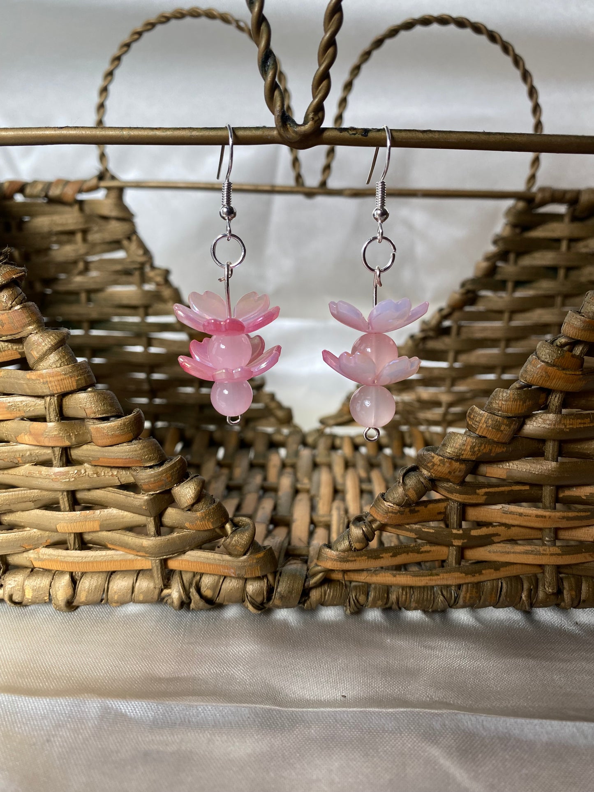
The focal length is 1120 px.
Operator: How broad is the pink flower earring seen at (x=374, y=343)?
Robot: Maybe 0.022 meters.
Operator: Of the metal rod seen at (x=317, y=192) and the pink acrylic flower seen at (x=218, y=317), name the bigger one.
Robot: Probably the metal rod.
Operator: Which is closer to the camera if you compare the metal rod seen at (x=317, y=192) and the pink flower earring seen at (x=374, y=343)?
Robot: That would be the pink flower earring.
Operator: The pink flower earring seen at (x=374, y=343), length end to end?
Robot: 0.065 meters, roughly.
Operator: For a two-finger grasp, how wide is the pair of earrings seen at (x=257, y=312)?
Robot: Something like 0.051 meters.
